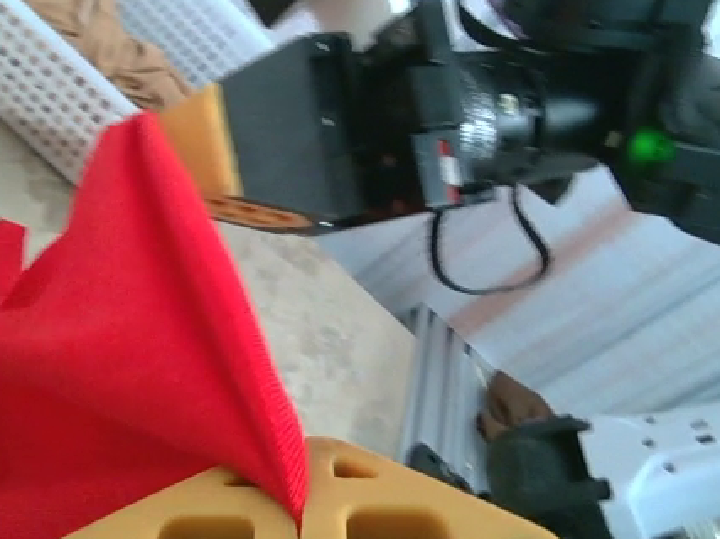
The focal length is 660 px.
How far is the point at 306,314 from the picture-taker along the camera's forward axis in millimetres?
581

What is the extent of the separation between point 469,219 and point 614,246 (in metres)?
0.146

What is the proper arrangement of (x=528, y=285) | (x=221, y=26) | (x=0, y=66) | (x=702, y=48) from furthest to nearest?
(x=528, y=285), (x=221, y=26), (x=0, y=66), (x=702, y=48)

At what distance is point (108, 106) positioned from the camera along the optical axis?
0.387 meters

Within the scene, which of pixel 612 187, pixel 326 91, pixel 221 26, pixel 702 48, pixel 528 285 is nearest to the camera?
pixel 326 91

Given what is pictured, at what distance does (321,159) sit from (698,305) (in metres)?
0.624

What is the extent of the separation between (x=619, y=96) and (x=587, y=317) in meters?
0.505

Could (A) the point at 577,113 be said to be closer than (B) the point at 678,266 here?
Yes

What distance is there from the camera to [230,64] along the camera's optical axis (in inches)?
23.69

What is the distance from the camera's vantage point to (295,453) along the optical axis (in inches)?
3.10

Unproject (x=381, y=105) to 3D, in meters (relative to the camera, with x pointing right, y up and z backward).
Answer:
(0.007, 0.053, -0.212)

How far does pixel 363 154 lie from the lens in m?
0.219

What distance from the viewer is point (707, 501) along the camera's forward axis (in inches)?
15.79

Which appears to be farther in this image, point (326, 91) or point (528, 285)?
point (528, 285)

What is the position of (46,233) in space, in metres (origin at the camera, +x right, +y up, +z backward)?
(-0.206, 0.024, -0.413)

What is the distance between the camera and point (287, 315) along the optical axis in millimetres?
558

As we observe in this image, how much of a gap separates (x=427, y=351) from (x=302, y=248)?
0.172 metres

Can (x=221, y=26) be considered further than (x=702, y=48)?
Yes

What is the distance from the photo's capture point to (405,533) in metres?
0.075

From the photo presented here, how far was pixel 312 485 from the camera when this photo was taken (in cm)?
7.8

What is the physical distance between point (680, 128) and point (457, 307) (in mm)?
514

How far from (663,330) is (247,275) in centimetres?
45.8

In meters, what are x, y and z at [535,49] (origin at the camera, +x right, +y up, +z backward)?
(0.067, 0.085, -0.256)
